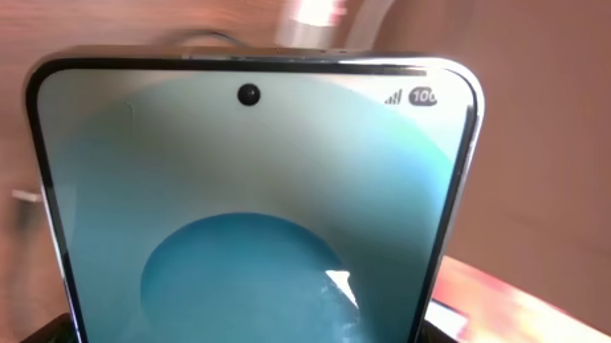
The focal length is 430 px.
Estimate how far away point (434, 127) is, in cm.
7.3
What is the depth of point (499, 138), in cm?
70.9
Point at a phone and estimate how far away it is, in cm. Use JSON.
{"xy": [253, 170], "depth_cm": 7.7}
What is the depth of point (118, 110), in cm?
7.3
